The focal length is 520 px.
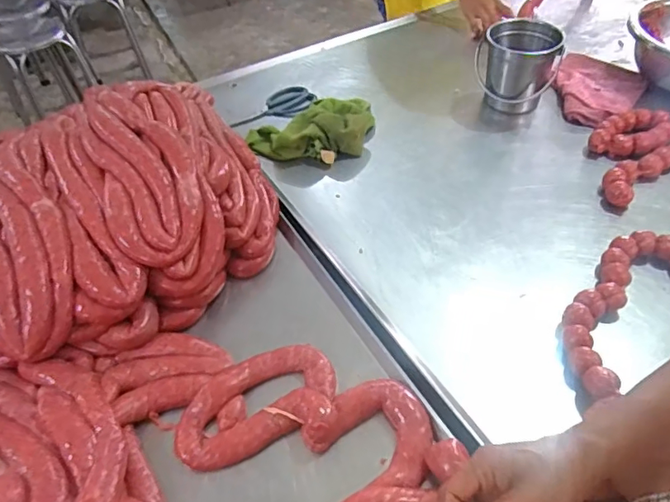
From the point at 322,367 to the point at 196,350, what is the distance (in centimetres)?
16.6

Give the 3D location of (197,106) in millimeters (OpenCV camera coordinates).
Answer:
(-244, -257, 938)

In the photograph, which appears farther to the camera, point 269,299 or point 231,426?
point 269,299

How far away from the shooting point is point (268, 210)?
2.624ft

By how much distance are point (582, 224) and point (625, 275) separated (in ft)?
0.418

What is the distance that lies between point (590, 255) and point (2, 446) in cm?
76.5

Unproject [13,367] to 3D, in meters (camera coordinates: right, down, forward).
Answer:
(-0.398, 0.144, 0.655)

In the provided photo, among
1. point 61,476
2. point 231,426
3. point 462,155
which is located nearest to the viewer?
point 61,476

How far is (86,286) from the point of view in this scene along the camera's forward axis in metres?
0.653

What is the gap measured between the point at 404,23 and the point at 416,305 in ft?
2.867

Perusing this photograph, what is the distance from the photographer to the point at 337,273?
751mm

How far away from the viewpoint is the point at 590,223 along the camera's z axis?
2.596ft

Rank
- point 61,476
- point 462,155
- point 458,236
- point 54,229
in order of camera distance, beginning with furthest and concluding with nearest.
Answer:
point 462,155 > point 458,236 > point 54,229 > point 61,476

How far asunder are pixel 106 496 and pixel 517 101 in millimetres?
923

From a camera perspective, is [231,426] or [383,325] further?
[383,325]

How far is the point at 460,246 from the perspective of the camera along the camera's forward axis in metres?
0.776

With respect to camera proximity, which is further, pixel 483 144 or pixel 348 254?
pixel 483 144

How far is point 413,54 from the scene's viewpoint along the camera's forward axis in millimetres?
1240

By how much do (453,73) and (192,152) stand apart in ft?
2.251

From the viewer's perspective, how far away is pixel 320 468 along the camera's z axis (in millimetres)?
578

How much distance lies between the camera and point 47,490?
0.519 m

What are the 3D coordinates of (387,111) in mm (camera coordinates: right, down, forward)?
(105, -281, 1047)

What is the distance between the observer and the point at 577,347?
61.8 cm
